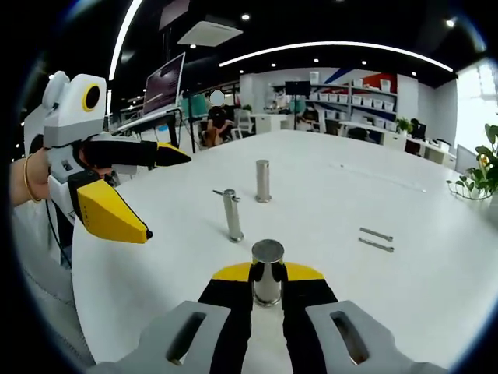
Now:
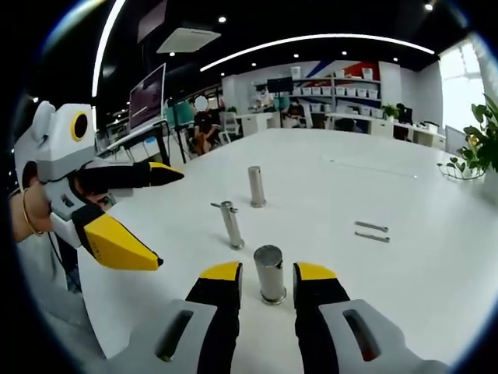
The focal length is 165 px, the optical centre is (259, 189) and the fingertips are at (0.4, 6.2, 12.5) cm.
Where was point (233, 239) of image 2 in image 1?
[232, 231]
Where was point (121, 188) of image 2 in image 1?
[125, 165]
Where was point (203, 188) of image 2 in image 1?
[209, 177]
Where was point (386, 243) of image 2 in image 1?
[390, 253]
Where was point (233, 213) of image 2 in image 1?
[235, 202]
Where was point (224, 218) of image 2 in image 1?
[225, 207]
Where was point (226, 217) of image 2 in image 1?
[228, 206]
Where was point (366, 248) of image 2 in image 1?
[368, 256]
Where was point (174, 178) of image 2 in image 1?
[181, 161]
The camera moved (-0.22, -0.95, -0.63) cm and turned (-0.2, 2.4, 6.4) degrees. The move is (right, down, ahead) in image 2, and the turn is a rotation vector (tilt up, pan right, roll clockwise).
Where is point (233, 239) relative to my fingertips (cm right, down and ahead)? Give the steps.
Same point in image 1: (232, 231)
Lens distortion: small
Without the rotation = (232, 231) rotated by (0.2, -2.4, -6.4) degrees = (230, 234)
Parallax in y = 234 - 239 = -5 px, too small to triangulate
Depth ~ 18.2 cm
Right of the camera ~ -3.1 cm
Down from the camera ~ 5.7 cm
From the fingertips = (right, down, depth) - fingertips = (-3.1, 5.7, 18.2) - (0.4, 6.2, 12.5) = (-3.5, -0.5, 5.7) cm
Would closing now pinch that exact spot? no
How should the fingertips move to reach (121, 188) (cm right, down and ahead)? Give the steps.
Same point in image 1: (125, 165)
Lens distortion: too large to triangulate
Depth ~ 14.3 cm
Right of the camera ~ -16.2 cm
Down from the camera ~ -0.1 cm
From the fingertips = (right, down, depth) - fingertips = (-16.2, -0.1, 14.3) - (0.4, 6.2, 12.5) = (-16.6, -6.3, 1.8) cm
Would closing now pinch that exact spot? no
